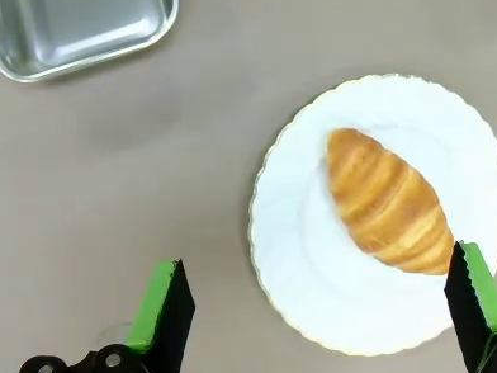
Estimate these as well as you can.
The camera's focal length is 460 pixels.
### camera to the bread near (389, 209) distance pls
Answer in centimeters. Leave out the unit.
31.0

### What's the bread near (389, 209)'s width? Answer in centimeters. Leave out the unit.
6.7

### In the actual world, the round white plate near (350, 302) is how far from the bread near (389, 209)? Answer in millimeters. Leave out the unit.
89

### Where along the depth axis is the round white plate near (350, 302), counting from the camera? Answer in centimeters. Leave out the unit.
34.5

